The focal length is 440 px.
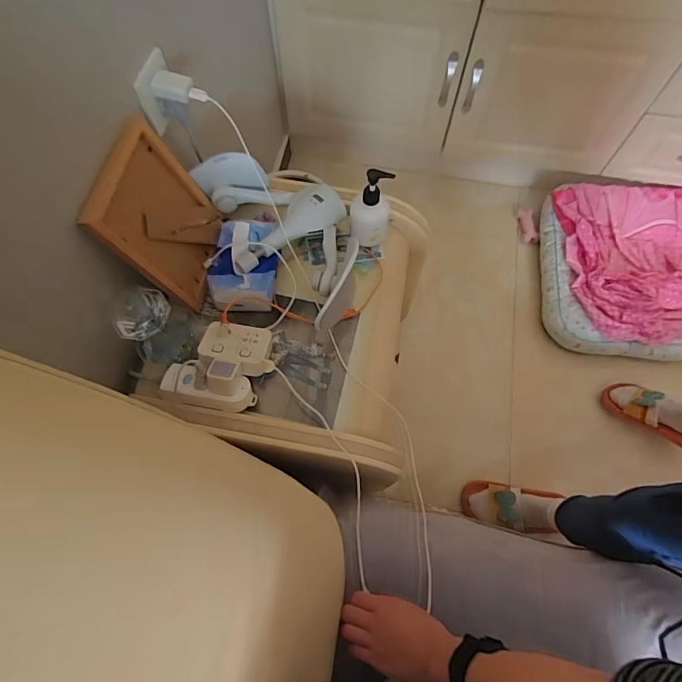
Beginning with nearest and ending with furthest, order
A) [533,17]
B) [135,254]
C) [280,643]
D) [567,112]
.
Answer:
[280,643], [135,254], [533,17], [567,112]

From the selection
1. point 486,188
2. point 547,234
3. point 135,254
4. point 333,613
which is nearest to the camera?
point 333,613

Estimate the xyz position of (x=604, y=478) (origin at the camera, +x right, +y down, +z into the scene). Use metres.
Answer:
(0.720, 0.375, 1.199)

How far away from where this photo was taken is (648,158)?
4.102 ft

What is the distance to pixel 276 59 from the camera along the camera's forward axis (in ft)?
3.978

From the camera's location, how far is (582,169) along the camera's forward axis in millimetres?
1335

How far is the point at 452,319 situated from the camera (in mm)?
1314

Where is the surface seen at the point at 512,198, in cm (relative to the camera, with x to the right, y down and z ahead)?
(56.4, -46.7, 144.5)

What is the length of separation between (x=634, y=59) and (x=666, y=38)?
0.216ft

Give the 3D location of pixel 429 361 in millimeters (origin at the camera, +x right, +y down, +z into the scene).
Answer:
(269, 61, 1330)

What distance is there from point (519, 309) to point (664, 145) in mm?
578

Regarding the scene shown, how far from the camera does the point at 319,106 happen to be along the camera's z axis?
49.91 inches

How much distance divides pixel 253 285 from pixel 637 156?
1.207 meters

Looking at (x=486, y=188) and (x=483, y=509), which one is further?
(x=486, y=188)

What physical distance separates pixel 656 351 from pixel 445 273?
60.2 centimetres

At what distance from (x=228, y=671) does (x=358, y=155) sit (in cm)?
138.9

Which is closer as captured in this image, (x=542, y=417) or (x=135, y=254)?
(x=135, y=254)

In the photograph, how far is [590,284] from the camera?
4.049 ft

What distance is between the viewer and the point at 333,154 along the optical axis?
4.696ft

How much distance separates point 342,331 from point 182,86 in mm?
438

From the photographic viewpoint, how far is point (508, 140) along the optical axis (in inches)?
49.75

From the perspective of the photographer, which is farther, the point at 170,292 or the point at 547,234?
the point at 547,234

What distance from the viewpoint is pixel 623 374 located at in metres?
1.261
